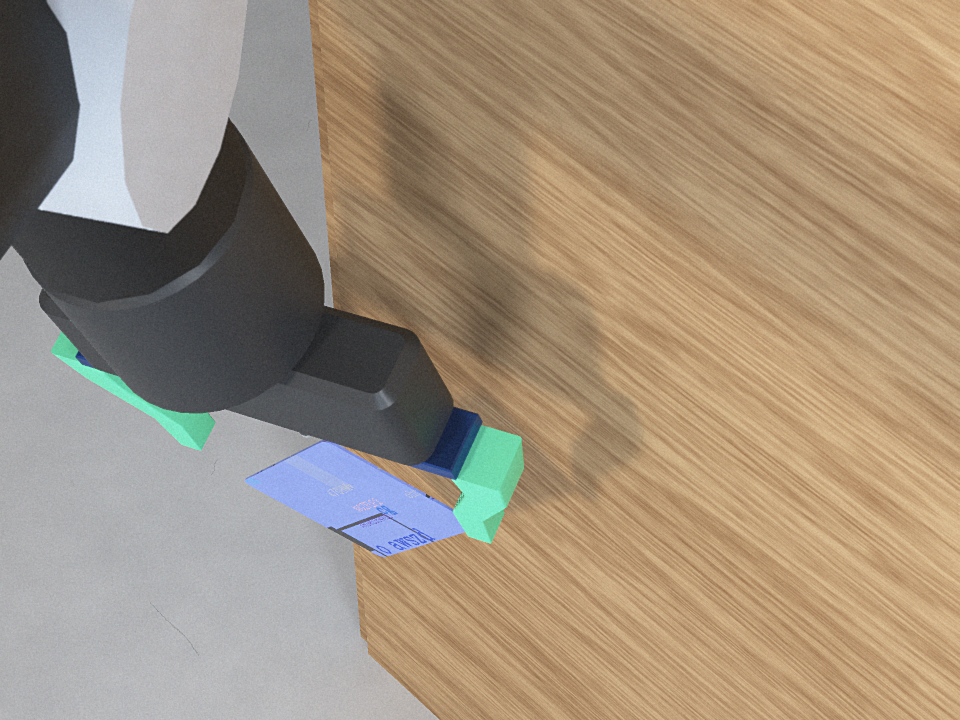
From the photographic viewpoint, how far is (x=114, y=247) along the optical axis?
472 mm

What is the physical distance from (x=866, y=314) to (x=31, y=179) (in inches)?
8.40

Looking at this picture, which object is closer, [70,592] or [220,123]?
[220,123]

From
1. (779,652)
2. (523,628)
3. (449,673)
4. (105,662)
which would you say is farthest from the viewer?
(105,662)

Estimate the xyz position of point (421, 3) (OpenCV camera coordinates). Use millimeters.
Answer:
(-16, -97, 577)

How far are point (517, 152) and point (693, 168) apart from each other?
7.2cm

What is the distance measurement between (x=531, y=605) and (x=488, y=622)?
42mm

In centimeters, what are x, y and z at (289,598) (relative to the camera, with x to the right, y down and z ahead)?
(-8.2, 10.3, 91.6)

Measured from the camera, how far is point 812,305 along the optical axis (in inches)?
20.46

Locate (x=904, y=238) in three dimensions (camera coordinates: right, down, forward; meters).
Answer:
(0.096, -0.027, 0.479)

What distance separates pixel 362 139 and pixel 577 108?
0.115m

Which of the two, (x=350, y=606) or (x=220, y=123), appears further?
(x=350, y=606)

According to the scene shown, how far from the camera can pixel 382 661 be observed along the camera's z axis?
2.923 feet

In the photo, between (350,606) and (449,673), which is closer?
(449,673)

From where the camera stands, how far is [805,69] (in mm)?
472

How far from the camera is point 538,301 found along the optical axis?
0.620m

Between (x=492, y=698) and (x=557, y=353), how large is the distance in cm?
23.5

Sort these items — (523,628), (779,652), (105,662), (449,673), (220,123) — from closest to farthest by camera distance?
1. (220,123)
2. (779,652)
3. (523,628)
4. (449,673)
5. (105,662)

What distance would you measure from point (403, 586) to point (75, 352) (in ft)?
0.793

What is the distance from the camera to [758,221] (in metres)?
0.517

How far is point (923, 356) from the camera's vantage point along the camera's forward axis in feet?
1.634

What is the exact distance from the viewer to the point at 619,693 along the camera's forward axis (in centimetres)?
73.1

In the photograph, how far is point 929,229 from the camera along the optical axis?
0.471 metres
